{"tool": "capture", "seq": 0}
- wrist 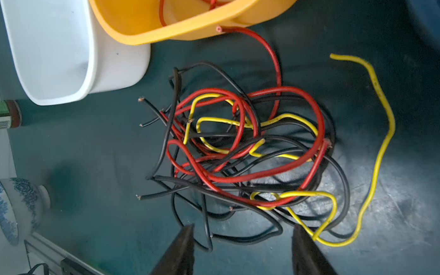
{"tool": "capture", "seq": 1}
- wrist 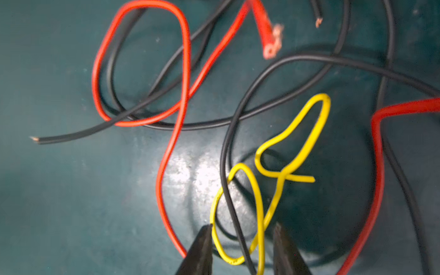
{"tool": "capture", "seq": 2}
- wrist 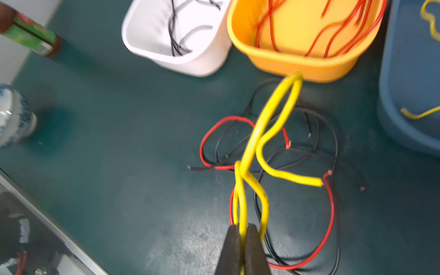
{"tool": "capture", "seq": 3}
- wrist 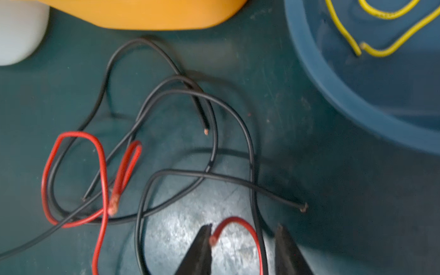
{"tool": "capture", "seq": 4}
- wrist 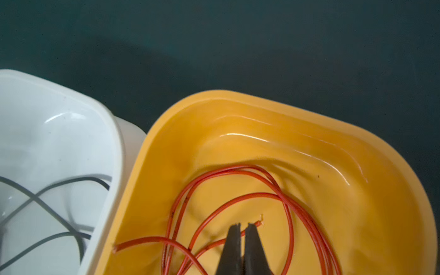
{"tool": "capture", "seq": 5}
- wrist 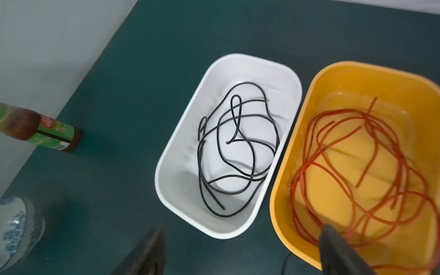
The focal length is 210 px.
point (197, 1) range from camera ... 52.1 centimetres
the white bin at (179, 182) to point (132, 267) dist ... 28.8 centimetres
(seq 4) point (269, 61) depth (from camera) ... 19.0 centimetres
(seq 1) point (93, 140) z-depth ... 16.1 centimetres
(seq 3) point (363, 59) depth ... 10.9 centimetres
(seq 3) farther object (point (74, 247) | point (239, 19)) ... Point (74, 247)
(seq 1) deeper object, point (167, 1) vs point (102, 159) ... Point (102, 159)
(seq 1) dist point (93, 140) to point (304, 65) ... 14.9 centimetres
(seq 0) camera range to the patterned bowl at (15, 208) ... 40.7 centimetres
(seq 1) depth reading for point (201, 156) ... 13.2 centimetres
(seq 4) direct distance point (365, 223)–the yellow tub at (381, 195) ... 3.1 centimetres
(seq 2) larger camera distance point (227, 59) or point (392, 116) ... Point (227, 59)
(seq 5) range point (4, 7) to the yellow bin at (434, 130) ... 74.8 centimetres
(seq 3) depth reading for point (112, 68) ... 17.1 centimetres
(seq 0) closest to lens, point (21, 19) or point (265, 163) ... Point (265, 163)
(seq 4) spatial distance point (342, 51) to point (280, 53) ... 5.4 centimetres
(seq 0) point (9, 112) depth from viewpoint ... 45.3 centimetres
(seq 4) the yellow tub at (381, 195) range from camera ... 12.6 centimetres
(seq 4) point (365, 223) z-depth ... 14.7 centimetres
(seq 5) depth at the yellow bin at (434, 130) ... 23.4 centimetres
